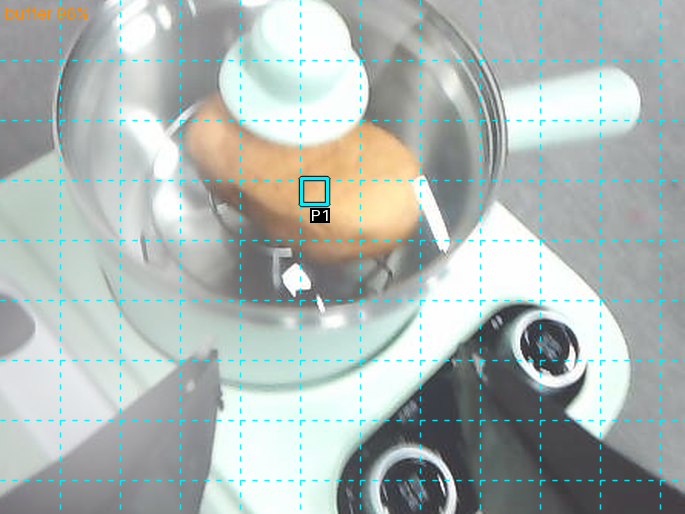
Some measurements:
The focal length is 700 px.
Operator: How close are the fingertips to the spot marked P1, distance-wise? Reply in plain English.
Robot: 11.1 cm, roughly.
